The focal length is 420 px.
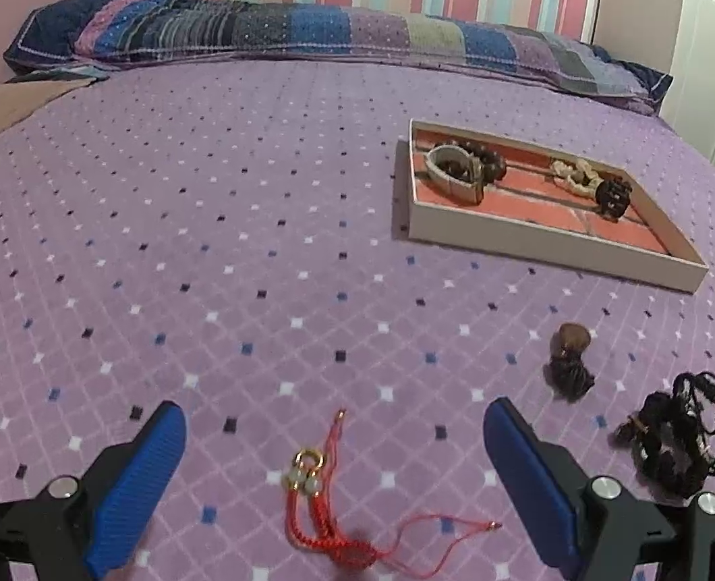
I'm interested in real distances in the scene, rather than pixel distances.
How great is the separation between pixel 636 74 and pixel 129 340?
1732 mm

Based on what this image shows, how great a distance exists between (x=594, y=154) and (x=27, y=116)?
3.628 feet

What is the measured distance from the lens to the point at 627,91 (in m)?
1.10

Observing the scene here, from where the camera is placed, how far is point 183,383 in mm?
211

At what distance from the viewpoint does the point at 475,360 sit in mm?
246

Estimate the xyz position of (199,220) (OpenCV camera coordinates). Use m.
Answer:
(-0.137, -0.061, 0.342)

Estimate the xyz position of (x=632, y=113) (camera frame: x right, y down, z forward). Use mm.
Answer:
(949, -596, 1097)

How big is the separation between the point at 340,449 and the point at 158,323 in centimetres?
13.9

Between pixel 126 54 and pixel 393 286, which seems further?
pixel 126 54

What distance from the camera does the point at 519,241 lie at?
0.34 meters

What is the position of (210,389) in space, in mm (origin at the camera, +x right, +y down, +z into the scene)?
(-79, 54, 211)

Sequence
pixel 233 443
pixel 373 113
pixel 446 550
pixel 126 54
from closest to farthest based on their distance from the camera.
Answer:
pixel 446 550 → pixel 233 443 → pixel 373 113 → pixel 126 54

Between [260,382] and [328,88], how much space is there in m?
0.68

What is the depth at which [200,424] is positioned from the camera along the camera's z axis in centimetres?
19.3

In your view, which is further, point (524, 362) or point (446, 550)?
point (524, 362)

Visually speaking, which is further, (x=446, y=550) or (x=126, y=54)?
(x=126, y=54)

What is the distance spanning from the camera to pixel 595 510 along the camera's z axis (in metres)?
0.07

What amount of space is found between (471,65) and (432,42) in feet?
0.41

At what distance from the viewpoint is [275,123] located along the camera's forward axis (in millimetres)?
557

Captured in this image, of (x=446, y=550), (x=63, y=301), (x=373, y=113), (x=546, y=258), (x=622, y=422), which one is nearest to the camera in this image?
(x=446, y=550)

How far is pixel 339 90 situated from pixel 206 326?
0.63 meters

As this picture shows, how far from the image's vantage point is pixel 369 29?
98.8 centimetres

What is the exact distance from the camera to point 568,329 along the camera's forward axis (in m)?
0.26
